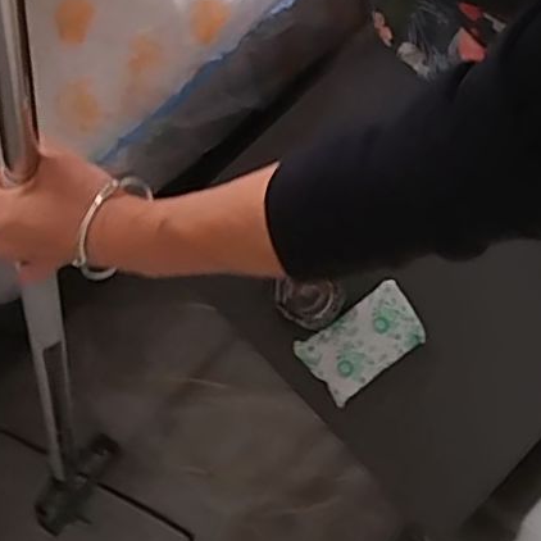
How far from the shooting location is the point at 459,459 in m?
0.772

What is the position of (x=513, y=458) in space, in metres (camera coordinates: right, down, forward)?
(0.258, 0.198, 0.771)

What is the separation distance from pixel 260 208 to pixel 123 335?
77.9 cm

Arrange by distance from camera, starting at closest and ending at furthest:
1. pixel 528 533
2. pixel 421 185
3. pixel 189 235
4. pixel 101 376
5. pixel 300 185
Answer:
1. pixel 421 185
2. pixel 300 185
3. pixel 189 235
4. pixel 528 533
5. pixel 101 376

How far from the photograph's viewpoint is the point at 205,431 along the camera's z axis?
1.154 meters

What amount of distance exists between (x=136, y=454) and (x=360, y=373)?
2.058 ft

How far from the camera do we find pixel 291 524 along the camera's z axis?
48.24 inches

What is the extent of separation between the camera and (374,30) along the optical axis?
2.686 ft

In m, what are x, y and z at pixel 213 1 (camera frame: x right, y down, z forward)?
(-0.061, -0.285, 0.744)

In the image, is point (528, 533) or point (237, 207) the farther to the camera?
point (528, 533)

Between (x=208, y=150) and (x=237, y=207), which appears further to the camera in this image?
(x=208, y=150)

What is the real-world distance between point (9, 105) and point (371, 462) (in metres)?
0.537

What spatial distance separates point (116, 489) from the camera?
4.005 feet

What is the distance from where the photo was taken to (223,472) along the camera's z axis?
1.138 m

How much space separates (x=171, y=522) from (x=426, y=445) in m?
0.562

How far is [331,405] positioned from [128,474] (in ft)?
1.933

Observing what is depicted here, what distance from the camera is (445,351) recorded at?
0.781 metres

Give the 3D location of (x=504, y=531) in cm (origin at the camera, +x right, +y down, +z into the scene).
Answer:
(24.5, 27.0, 76.7)

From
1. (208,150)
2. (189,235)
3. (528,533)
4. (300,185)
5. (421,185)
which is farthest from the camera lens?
(208,150)

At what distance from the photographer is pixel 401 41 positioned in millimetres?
810

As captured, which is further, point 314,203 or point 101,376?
point 101,376

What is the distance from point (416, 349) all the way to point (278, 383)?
428 mm

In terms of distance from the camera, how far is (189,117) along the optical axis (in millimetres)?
831
